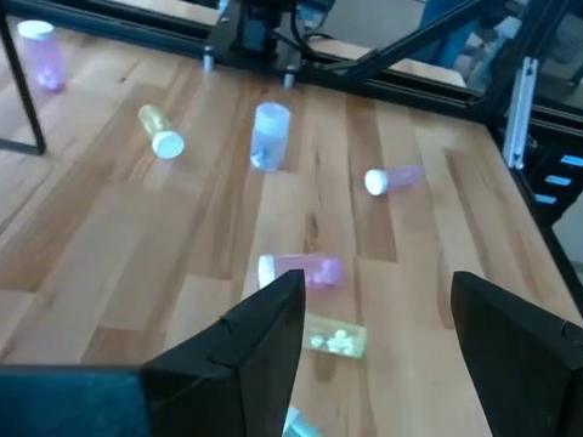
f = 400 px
To drag the pink bottle at pixel (x=35, y=30) toward the middle of the image, which side of it do you hold, right or left?
1: right
2: left
Answer: 1: right
If someone pokes the left side of the pink bottle at pixel (x=35, y=30) from the camera's perspective, does it slide farther or closer with respect to the white cap at pixel (x=168, y=140)?
1: farther
2: closer
Answer: 2: closer
If the robot collected items in top-down order as shown in the photo, which of the pink bottle at pixel (x=35, y=30) or the white cap at pixel (x=168, y=140) would be collected later?
1: the white cap
2: the pink bottle
Answer: 1: the white cap
Starting from the middle of the photo, should the arm slide right or left to touch the white cap at pixel (x=168, y=140)?
1: left
2: right
Answer: 1: left
